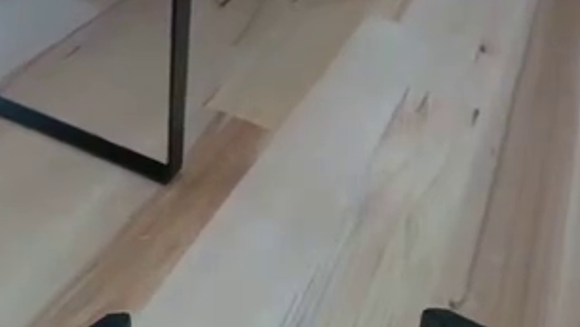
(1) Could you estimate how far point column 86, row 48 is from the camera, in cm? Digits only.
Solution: 32.6
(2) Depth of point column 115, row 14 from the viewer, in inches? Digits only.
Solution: 14.2
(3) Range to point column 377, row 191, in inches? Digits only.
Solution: 10.8
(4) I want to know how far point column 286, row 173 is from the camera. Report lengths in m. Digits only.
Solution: 0.273
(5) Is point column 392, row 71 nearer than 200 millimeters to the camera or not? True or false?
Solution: false
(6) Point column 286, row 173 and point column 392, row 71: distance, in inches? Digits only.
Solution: 4.6
